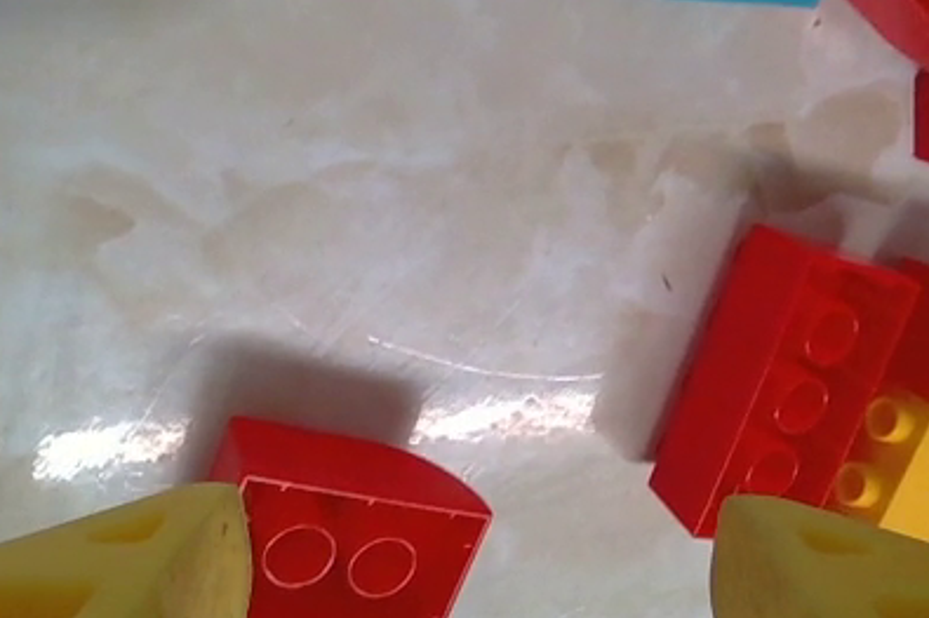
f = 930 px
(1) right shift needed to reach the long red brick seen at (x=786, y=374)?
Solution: Yep
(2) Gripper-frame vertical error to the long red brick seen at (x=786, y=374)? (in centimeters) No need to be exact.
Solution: Shift 4 centimeters down.
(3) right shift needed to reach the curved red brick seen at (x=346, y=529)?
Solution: Nope
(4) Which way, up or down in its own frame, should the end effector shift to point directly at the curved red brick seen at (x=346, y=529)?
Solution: Shift down.
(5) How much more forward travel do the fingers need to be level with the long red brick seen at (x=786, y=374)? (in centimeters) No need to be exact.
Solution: About 8 centimeters along the axis.
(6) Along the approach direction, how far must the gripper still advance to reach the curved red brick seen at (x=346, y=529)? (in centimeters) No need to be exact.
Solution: 5 centimeters in the pointing direction.
